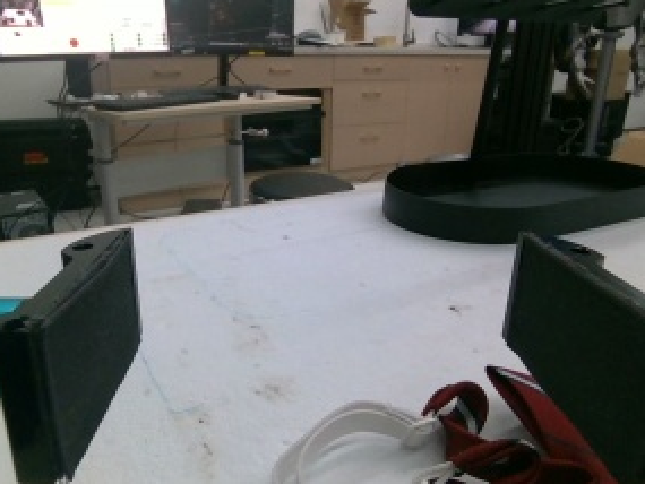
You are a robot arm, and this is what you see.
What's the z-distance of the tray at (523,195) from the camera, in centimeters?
From where the picture was taken, the tray at (523,195) is about 55.1 cm away.
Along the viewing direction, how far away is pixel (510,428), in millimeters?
Measured from the camera, pixel (510,428) is 202 mm away.
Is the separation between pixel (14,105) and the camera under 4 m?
yes
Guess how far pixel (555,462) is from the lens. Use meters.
Pixel (555,462) is at a depth of 0.161 m.
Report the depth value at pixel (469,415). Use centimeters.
Seen from the camera, pixel (469,415) lies at a depth of 19.5 cm.
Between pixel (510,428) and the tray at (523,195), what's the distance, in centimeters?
From pixel (510,428) to the tray at (523,195) it is 39.6 cm.
